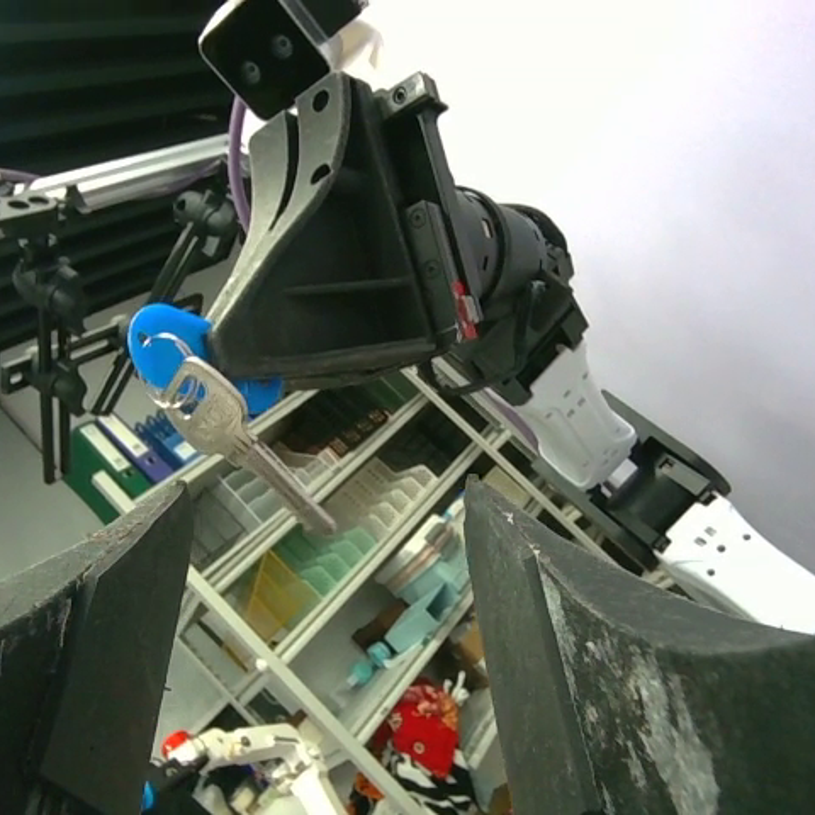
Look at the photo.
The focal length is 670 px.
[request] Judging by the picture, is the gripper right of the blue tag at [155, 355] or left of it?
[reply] right
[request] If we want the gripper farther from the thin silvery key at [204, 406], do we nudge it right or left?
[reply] right
